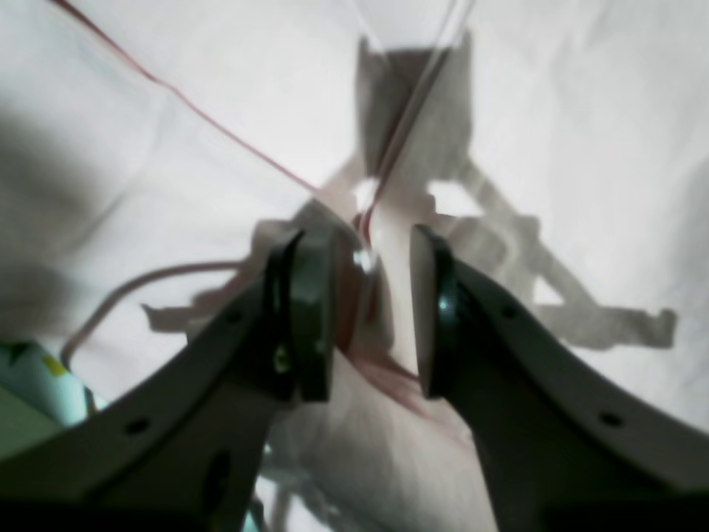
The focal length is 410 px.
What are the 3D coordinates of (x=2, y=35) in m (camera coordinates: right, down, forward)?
(-0.115, -0.075, 0.134)

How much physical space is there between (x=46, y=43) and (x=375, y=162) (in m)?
0.115

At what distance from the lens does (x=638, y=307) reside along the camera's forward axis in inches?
5.96

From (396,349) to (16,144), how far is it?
15.0 cm

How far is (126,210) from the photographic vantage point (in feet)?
0.473

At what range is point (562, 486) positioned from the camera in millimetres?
57

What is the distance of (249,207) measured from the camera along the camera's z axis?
0.145 m

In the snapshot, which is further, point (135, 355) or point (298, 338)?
point (135, 355)

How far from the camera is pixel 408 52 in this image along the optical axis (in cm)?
13.6

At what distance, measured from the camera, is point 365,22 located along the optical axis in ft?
0.440

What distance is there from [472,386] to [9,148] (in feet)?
0.547

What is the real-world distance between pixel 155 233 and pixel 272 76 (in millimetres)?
68

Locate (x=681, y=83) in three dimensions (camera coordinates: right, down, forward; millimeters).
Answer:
(116, -65, 139)

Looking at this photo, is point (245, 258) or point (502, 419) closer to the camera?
point (502, 419)

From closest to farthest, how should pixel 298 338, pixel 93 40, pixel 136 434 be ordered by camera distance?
pixel 136 434 → pixel 298 338 → pixel 93 40

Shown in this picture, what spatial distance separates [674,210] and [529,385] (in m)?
0.127

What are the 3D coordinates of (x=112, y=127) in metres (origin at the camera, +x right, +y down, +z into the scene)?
(-0.082, -0.047, 0.140)

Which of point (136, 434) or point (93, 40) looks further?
point (93, 40)

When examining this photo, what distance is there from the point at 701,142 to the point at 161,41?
19.2 centimetres

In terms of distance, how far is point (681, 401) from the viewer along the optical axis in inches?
6.32

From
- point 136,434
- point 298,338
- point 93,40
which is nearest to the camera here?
point 136,434

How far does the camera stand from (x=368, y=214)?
144mm

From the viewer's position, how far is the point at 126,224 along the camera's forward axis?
145 millimetres
